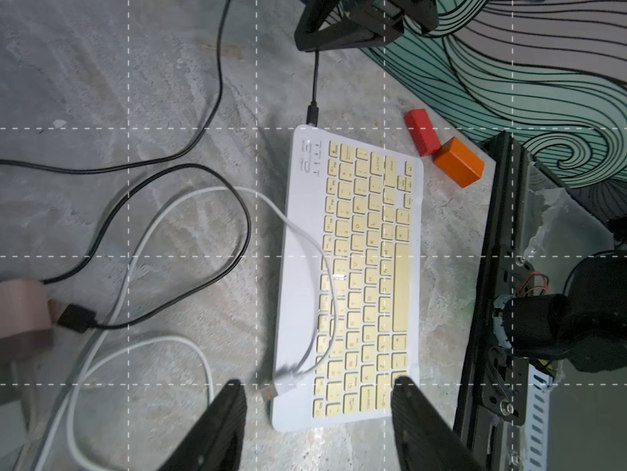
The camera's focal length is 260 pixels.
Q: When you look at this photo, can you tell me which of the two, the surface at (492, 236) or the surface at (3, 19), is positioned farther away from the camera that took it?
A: The surface at (492, 236).
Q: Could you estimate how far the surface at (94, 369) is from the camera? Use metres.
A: 0.182 meters from the camera.
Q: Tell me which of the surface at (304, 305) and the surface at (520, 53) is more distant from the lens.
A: The surface at (520, 53) is further away.
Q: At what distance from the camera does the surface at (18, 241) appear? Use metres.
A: Approximately 0.194 meters.
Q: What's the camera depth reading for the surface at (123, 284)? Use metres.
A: Roughly 0.206 meters.
